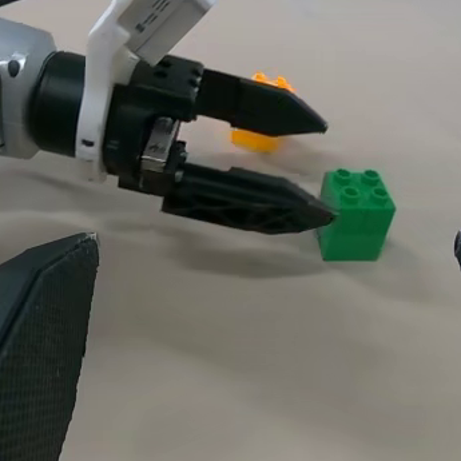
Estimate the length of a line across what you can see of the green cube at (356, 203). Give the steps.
Real span: about 4.4 cm
Edge pixels: (354, 259), (358, 173)
Span in pixels = sqrt((358 - 354)^2 + (259 - 173)^2) = 86 px
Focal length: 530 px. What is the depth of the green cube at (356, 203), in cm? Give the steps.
Distance = focal length * real span / span in pixels = 530 * 4.4 / 86 = 27.1 cm
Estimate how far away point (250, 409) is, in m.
0.20
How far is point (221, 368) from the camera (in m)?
0.21
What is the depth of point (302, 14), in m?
0.57
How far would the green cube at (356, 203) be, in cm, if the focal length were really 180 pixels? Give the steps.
Distance = focal length * real span / span in pixels = 180 * 4.4 / 86 = 9.2 cm
